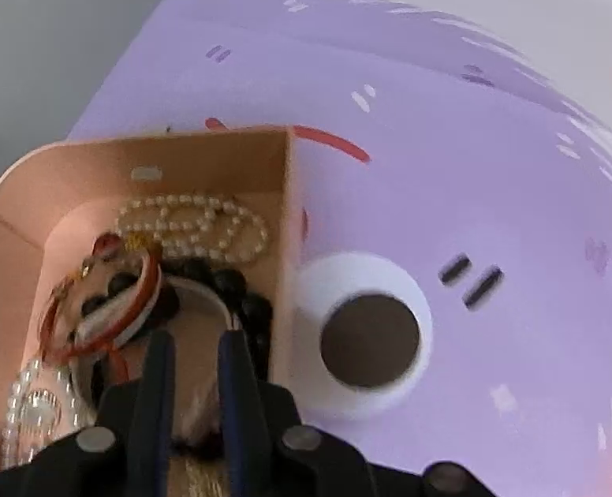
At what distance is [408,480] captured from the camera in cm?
7.8

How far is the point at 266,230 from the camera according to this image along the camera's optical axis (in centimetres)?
20.5

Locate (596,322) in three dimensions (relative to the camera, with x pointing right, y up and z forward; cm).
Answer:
(13.0, -3.3, 18.4)

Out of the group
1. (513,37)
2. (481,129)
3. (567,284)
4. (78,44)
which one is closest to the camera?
(567,284)

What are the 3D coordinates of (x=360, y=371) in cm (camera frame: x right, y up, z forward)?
(2.3, -4.8, 18.7)

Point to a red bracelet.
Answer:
(108,314)

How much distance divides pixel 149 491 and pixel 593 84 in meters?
0.280

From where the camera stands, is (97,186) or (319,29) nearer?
(97,186)

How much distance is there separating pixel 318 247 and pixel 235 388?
0.379 feet

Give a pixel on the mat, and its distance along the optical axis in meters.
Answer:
(508, 150), 0.218 meters

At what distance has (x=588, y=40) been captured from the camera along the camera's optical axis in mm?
241

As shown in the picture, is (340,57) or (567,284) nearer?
(567,284)

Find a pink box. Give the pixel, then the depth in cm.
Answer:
[3, 229], 18.1 cm

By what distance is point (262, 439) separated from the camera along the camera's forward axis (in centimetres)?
8.4

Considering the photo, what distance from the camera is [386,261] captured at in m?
0.203

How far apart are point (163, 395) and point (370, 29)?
0.231 meters

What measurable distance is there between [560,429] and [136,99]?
26.8 centimetres

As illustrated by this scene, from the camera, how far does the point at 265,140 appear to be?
0.582 feet

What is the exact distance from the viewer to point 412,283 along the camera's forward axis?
198mm

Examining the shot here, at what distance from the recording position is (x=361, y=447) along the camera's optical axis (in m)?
0.175
